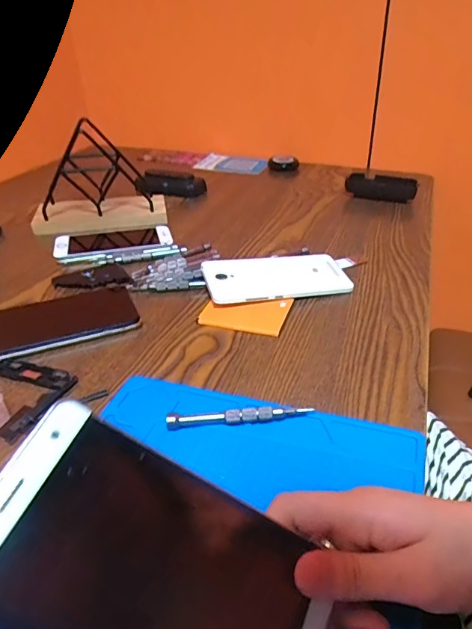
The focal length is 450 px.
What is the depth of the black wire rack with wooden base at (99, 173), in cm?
60.6
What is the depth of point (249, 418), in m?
0.319
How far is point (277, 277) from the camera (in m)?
0.480
